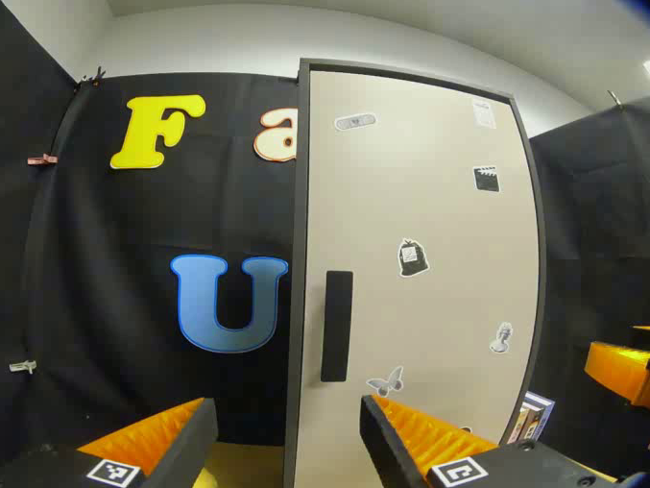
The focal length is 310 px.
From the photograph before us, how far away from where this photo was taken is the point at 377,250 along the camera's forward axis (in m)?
0.372

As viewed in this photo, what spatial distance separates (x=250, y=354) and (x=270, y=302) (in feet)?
0.562

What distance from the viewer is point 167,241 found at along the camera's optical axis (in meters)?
0.737

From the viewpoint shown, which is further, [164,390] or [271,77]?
[271,77]

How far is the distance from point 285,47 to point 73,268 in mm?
1168

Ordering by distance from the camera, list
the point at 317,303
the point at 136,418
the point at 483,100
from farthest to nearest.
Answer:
the point at 136,418, the point at 483,100, the point at 317,303

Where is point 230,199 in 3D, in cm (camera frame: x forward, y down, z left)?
(80.6, -14.1, 25.6)

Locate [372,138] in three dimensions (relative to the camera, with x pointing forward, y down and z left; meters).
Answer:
(0.394, -0.162, -0.067)

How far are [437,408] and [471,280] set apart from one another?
0.208 m

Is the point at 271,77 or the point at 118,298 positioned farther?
the point at 271,77

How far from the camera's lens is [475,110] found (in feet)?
1.392

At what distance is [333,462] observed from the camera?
1.075 feet

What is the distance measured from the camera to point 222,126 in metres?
0.845

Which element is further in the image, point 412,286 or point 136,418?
point 136,418

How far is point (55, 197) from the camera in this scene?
645 mm

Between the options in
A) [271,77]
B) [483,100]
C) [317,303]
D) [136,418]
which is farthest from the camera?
[271,77]

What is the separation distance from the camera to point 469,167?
1.328 ft

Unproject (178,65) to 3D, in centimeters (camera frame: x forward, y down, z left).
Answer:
(86.1, -76.3, 51.3)

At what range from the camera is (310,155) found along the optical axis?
380mm

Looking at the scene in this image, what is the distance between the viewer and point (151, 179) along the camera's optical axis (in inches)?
29.60

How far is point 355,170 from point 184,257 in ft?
1.825

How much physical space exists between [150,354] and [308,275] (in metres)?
0.621

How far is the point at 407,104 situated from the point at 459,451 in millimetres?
471
